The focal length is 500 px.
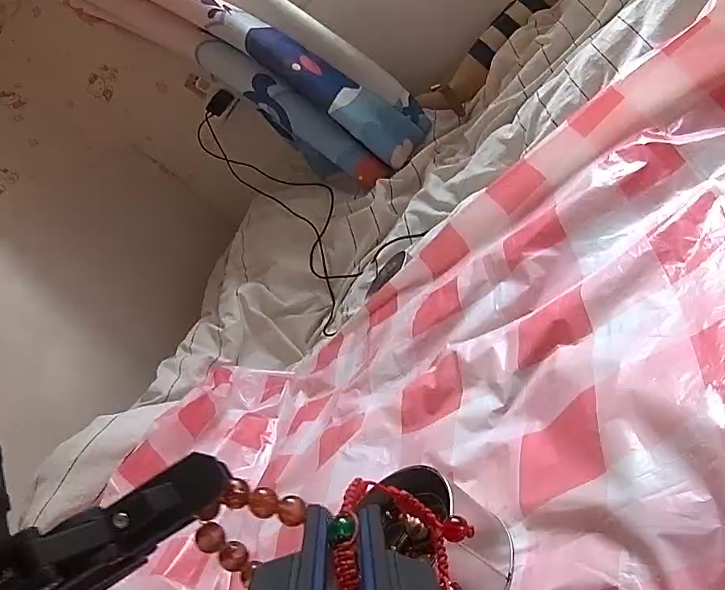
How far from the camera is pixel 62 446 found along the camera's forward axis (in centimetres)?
53.6

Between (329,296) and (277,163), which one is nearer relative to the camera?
(329,296)

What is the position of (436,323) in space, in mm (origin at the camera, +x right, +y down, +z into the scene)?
(65, 24, 432)

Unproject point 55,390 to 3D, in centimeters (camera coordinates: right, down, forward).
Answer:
(-58.4, 15.5, 79.8)

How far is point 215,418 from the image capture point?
0.62 meters

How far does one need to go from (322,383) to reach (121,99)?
3.499 ft

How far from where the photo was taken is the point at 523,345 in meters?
0.32

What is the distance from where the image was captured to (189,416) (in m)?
0.60

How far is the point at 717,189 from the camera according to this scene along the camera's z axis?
0.25 meters

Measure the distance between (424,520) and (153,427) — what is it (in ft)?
1.66

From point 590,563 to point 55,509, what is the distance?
0.58m

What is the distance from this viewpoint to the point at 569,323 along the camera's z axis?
29.4cm

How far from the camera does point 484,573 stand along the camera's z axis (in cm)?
19.1

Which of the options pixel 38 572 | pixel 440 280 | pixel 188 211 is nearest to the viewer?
pixel 38 572

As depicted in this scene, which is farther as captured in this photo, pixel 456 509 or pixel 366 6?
pixel 366 6

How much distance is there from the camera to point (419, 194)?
2.439 feet

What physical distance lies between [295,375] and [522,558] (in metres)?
0.53

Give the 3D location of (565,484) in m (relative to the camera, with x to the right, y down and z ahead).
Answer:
(0.096, 0.084, 0.204)

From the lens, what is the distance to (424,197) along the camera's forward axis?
73.4 cm

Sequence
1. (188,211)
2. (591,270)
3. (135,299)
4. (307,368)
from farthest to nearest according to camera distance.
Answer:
1. (188,211)
2. (135,299)
3. (307,368)
4. (591,270)

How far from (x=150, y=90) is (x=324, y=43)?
22.23 inches

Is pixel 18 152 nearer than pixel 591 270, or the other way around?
pixel 591 270

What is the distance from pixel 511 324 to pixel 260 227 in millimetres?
678
